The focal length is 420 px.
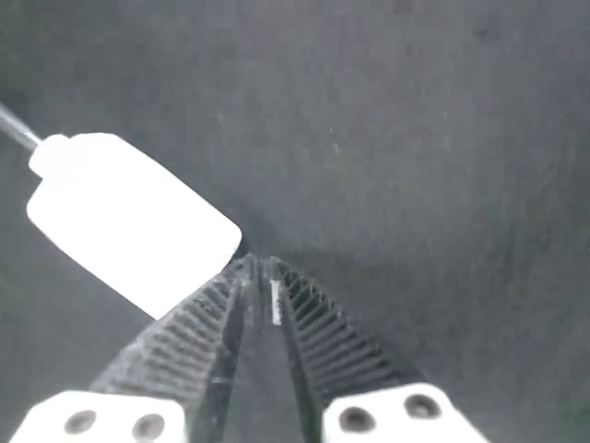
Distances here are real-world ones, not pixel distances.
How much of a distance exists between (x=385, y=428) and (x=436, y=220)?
67 mm

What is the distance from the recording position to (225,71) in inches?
4.48

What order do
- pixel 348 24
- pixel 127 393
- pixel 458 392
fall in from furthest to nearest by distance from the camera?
pixel 458 392, pixel 348 24, pixel 127 393

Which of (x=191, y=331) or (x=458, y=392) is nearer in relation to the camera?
(x=191, y=331)

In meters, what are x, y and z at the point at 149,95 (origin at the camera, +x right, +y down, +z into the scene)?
(-0.039, -0.033, 0.116)

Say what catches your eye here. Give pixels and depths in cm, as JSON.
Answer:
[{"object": "white block", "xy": [130, 221], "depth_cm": 11.7}, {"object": "black table", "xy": [415, 137], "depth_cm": 11.7}]

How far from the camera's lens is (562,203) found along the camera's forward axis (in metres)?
0.12

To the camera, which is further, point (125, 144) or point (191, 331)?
point (125, 144)

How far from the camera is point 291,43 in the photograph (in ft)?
0.37

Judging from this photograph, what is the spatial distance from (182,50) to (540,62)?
0.10 meters

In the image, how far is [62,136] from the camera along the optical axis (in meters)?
0.12

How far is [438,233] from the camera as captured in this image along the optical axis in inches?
4.84

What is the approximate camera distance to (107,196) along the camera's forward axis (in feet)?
0.38

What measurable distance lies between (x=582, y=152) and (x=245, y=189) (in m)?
0.10

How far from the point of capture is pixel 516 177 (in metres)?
0.12

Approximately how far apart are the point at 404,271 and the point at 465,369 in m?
0.04

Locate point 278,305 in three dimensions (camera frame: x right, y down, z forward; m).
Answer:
(-0.003, 0.024, 0.113)

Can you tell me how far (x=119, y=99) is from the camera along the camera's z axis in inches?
4.56
